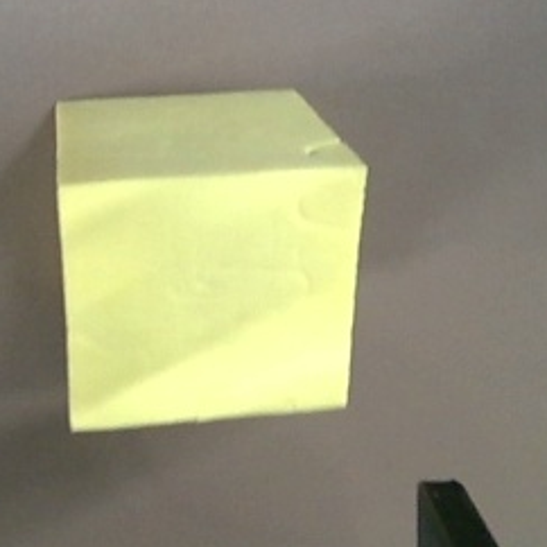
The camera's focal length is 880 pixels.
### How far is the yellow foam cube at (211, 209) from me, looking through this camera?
0.175 meters

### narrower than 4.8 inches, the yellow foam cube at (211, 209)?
Yes

